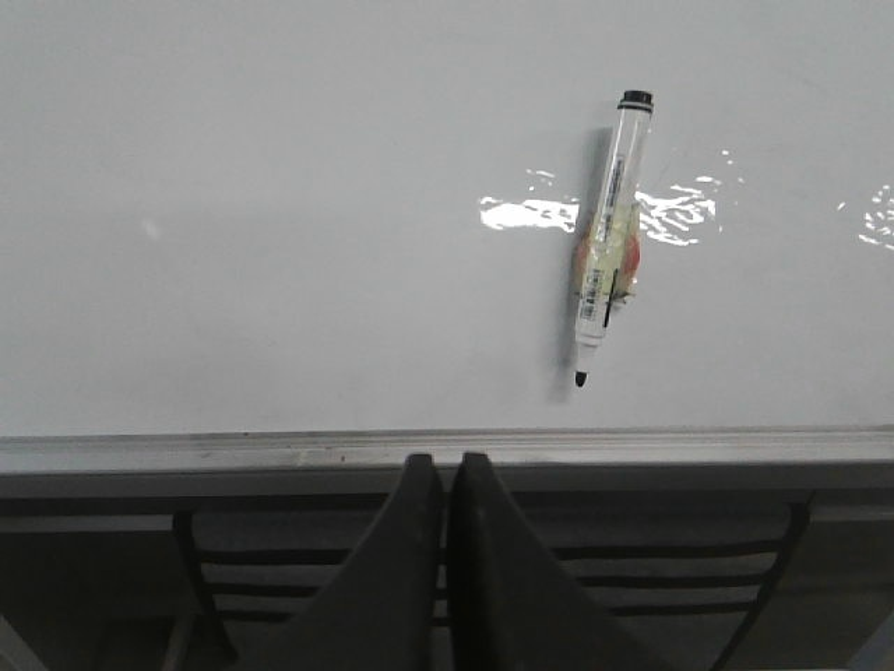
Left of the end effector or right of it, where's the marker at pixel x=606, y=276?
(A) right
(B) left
A
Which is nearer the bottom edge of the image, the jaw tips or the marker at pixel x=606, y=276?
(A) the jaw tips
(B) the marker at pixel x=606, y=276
A
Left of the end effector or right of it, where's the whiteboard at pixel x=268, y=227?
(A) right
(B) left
B
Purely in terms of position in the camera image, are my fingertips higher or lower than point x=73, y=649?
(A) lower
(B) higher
B
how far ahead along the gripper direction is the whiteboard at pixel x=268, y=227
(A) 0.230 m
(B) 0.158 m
A
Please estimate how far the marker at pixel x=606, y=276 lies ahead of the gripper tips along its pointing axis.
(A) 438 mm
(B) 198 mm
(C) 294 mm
B
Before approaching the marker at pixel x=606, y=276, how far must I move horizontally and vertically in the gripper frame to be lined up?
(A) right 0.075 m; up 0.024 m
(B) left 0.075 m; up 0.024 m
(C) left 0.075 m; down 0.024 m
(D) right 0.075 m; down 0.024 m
D
